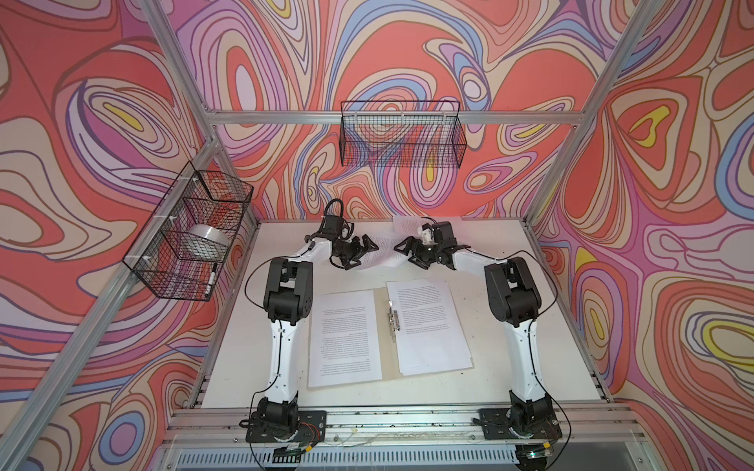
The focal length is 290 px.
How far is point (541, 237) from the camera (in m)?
1.21
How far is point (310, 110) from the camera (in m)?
0.92
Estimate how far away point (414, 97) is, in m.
0.91
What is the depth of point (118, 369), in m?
0.61
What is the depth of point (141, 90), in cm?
68.8
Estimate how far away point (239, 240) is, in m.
1.16
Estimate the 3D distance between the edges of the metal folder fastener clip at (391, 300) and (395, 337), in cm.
11.4
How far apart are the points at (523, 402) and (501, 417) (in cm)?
14.0
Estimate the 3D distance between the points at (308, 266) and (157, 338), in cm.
45.3
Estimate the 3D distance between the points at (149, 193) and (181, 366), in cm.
48.1
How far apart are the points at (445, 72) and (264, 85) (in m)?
0.54
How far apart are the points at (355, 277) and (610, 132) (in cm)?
91.9
